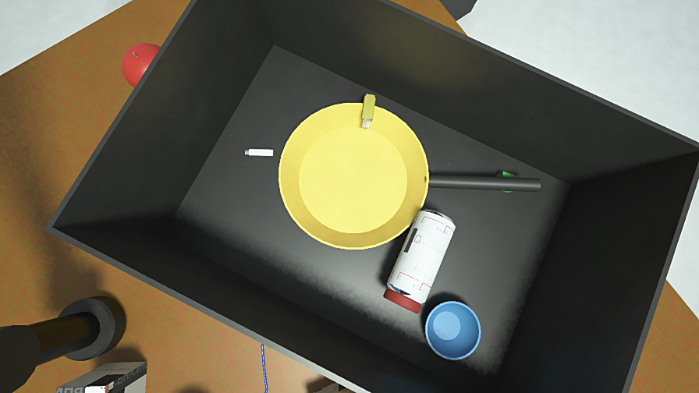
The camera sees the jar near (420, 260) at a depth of four hundred seventy-two millimetres.
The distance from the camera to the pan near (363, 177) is five hundred seventy-nine millimetres.
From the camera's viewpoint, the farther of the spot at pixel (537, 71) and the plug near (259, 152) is the plug near (259, 152).
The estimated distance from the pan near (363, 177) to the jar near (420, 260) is one hundred seventy-eight millimetres.
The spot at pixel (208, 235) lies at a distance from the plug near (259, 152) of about one hundred sixty-two millimetres.
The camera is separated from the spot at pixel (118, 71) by six hundred four millimetres.
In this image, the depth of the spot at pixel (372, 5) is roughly four hundred six millimetres.
